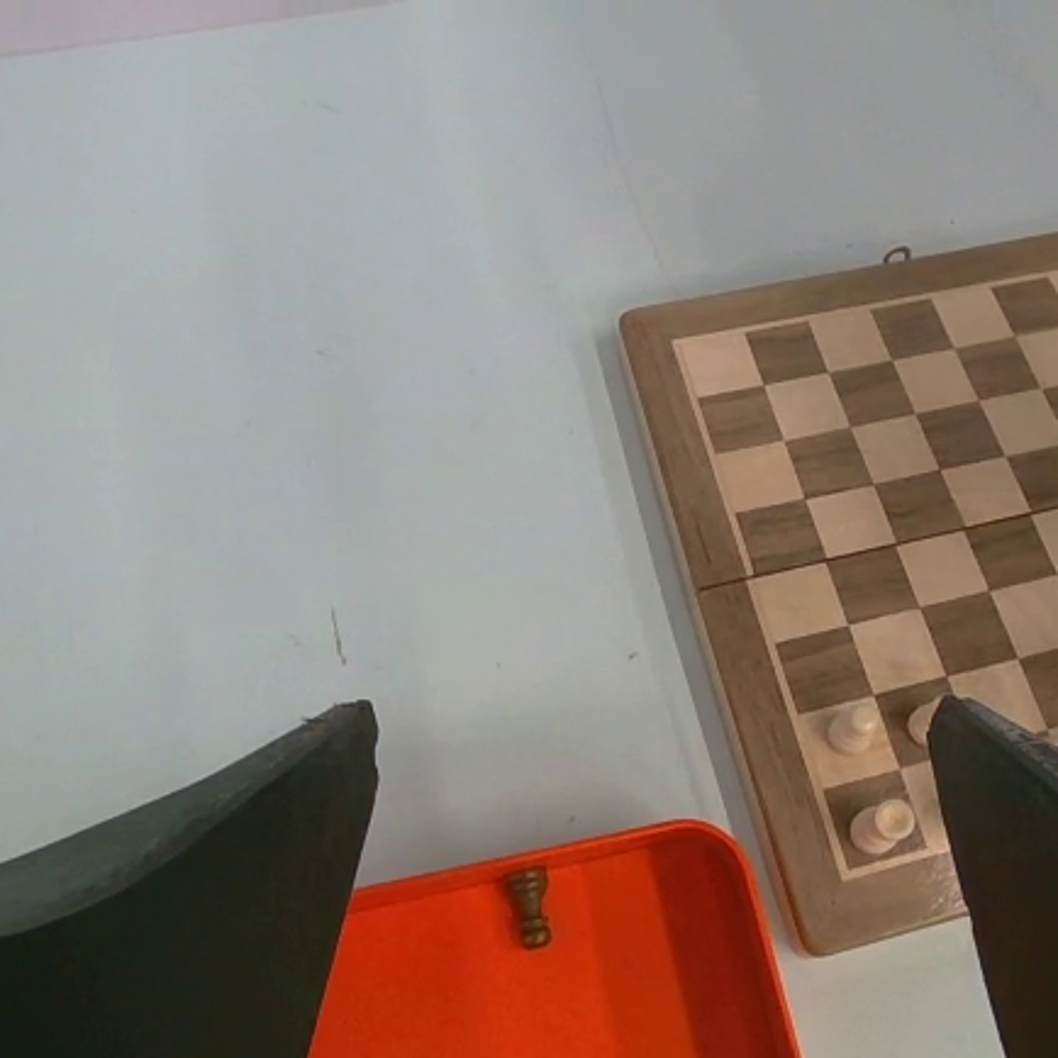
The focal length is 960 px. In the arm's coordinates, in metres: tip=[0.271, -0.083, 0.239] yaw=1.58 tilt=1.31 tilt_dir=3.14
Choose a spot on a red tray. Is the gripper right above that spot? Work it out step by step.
Red tray: at (644, 1025)
Spot straight below the gripper: (646, 892)
Offset right in the picture ≈ -0.001 m
Offset up in the picture ≈ -0.046 m
Picture right, in the arm's axes = (cos(yaw), sin(yaw)) = (cos(1.58), sin(1.58)) = (-0.009, 1.000)
Picture up, in the arm's axes = (-sin(yaw), cos(yaw)) = (-1.000, -0.009)
Move = offset right × picture right + offset up × picture up = -0.001 × (-0.009, 1.000) + (-0.046) × (-1.000, -0.009) = (0.046, -0.001) m
New position = tip + move = (0.271, -0.083) + (0.046, -0.001) = (0.317, -0.084) m
Distance to move = √(0.046² + (-0.001)²) = 0.046 m
Lined up (within 0.02 m)? 0.046 ≥ 0.02, so no
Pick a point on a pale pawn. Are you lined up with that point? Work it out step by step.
Pale pawn: at (856, 725)
Spot straight below the gripper: (646, 892)
Offset right in the picture ≈ 0.078 m
Offset up in the picture ≈ 0.055 m
Picture right, in the arm's axes = (cos(yaw), sin(yaw)) = (cos(1.58), sin(1.58)) = (-0.009, 1.000)
Picture up, in the arm's axes = (-sin(yaw), cos(yaw)) = (-1.000, -0.009)
Move = offset right × picture right + offset up × picture up = 0.078 × (-0.009, 1.000) + 0.055 × (-1.000, -0.009) = (-0.056, 0.078) m
New position = tip + move = (0.271, -0.083) + (-0.056, 0.078) = (0.215, -0.005) m
Distance to move = √((-0.056)² + 0.078²) = 0.096 m
Lined up (within 0.02 m)? 0.096 ≥ 0.02, so no
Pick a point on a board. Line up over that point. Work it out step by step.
Board: at (1012, 476)
Spot straight below the gripper: (646, 892)
Offset right in the picture ≈ 0.158 m
Offset up in the picture ≈ 0.168 m
Picture right, in the arm's axes = (cos(yaw), sin(yaw)) = (cos(1.58), sin(1.58)) = (-0.009, 1.000)
Picture up, in the arm's axes = (-sin(yaw), cos(yaw)) = (-1.000, -0.009)
Move = offset right × picture right + offset up × picture up = 0.158 × (-0.009, 1.000) + 0.168 × (-1.000, -0.009) = (-0.169, 0.156) m
New position = tip + move = (0.271, -0.083) + (-0.169, 0.156) = (0.102, 0.073) m
Distance to move = √((-0.169)² + 0.156²) = 0.230 m
Already lined up (within 0.02 m)? 0.230 ≥ 0.02, so no
